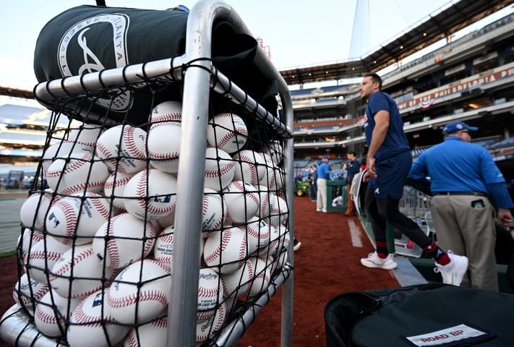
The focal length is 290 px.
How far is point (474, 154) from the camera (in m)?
1.886
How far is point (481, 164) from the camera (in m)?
1.864
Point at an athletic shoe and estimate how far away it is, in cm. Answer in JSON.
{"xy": [379, 262], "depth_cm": 213.2}
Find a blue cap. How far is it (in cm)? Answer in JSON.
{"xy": [457, 127], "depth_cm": 206.7}
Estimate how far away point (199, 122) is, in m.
0.594
